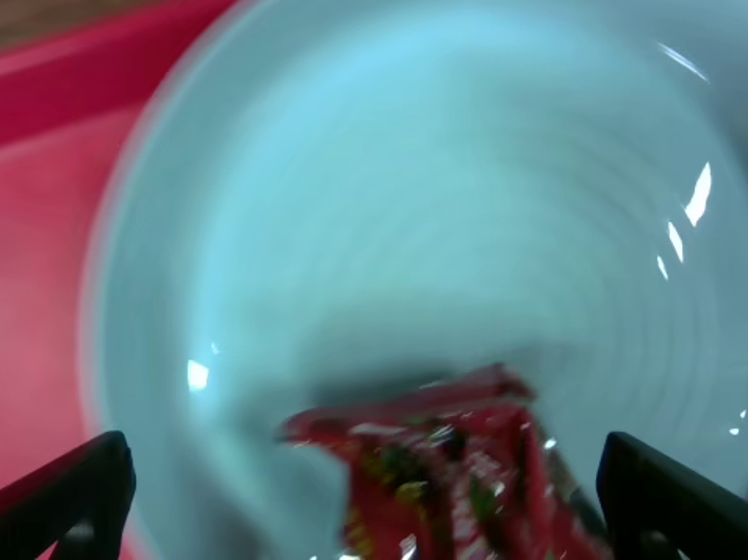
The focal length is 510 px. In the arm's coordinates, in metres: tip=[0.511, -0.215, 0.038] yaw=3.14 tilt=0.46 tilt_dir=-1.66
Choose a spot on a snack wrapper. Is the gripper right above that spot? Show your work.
Snack wrapper: pixel (457, 498)
Where the gripper would land: (361, 426)
Offset right in the picture ≈ 0.022 m
Offset up in the picture ≈ -0.015 m
Picture right, in the arm's axes = (cos(yaw), sin(yaw)) = (cos(3.14), sin(3.14)) = (-1.000, 0.002)
Picture up, in the arm's axes = (-sin(yaw), cos(yaw)) = (-0.002, -1.000)
Move = offset right * picture right + offset up * picture up = 0.022 * (-1.000, 0.002) + (-0.015) * (-0.002, -1.000) = (-0.022, 0.015) m
Target = tip + move = (0.511, -0.215) + (-0.022, 0.015) = (0.489, -0.200) m
Length of the move = sqrt((-0.022)^2 + 0.015^2) = 0.027 m
Lined up (within 0.02 m)? 0.027 >= 0.02, so no
